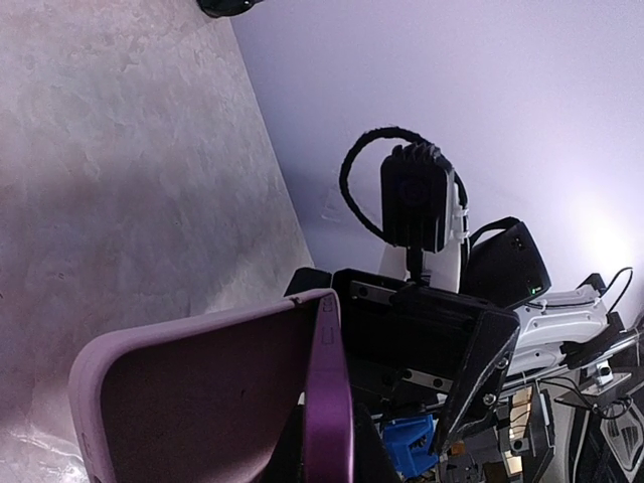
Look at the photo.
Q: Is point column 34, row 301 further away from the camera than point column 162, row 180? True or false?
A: false
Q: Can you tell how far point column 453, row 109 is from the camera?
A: around 55.1 cm
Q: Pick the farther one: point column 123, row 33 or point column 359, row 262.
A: point column 359, row 262
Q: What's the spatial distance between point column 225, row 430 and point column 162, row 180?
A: around 19.7 cm
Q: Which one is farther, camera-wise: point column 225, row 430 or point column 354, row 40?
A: point column 354, row 40
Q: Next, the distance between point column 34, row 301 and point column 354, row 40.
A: around 58.4 cm
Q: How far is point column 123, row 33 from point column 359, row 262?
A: around 55.1 cm
